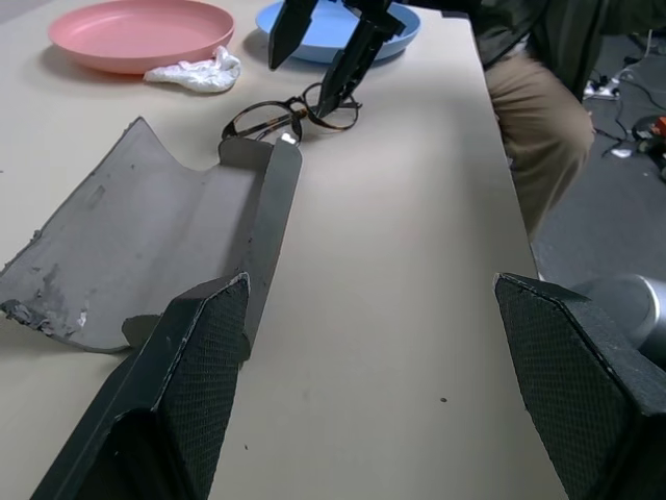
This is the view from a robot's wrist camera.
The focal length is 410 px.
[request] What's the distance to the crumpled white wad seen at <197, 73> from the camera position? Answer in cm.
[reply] ~38.8 cm
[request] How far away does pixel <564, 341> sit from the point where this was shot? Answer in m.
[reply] ~0.071 m
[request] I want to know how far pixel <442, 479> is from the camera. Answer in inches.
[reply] ~6.2 in
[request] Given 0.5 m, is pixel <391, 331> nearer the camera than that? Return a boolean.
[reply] true
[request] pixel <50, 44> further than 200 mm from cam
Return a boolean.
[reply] true
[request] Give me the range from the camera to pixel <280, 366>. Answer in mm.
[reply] ~192 mm
